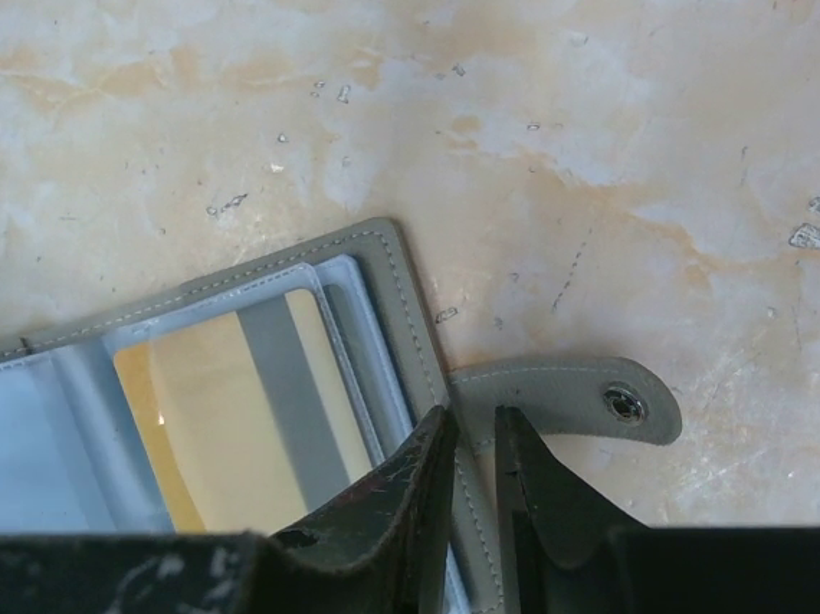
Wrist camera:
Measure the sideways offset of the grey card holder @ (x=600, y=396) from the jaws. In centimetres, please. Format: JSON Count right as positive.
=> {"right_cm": 2.9}
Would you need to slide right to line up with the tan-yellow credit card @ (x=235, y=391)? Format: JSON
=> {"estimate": false}
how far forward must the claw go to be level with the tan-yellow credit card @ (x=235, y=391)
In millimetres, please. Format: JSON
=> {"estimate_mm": 6}
